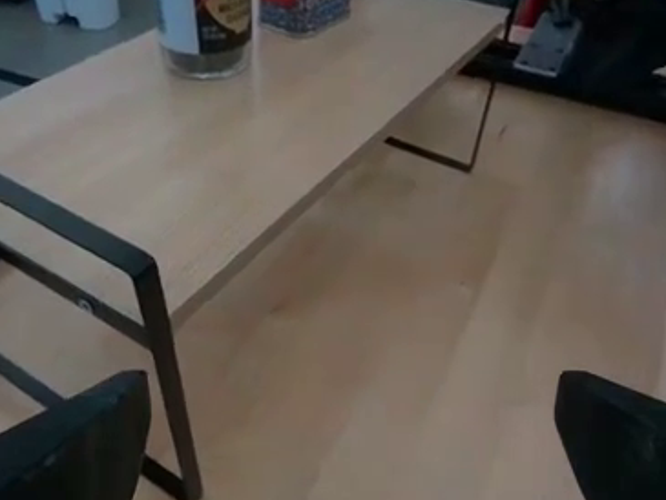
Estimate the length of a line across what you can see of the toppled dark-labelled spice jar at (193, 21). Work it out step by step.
Real size ≈ 5.3 cm
Edges: (159, 21), (250, 21)
Apparent size = 250 - 159 = 91 px
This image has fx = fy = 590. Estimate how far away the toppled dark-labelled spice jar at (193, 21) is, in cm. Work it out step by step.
Depth = focal length · real size / apparent size = 590 · 5.3 / 91 = 34.4 cm
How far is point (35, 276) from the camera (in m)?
0.251
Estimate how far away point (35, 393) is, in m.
0.372
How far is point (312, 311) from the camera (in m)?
0.430
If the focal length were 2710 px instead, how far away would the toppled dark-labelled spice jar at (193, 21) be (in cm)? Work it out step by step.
Depth = focal length · real size / apparent size = 2710 · 5.3 / 91 = 157.8 cm
